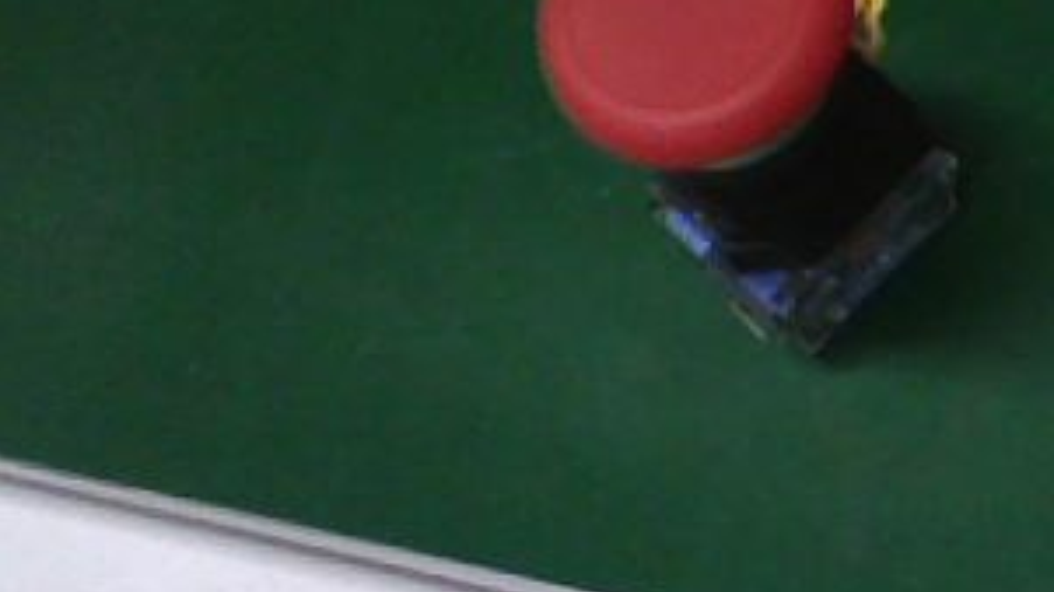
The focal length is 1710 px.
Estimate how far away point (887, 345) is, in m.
0.250
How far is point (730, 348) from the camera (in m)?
0.257
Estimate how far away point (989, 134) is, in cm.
25.4
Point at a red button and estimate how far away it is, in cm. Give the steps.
Location: (695, 26)
Edge pixels: (541, 12), (852, 12)
Size in the image = 852 − 541 = 311 px
Physical size ≈ 3.4 cm
Depth = focal length × physical size ÷ size in the image = 1710 × 3.4 ÷ 311 = 18.7 cm
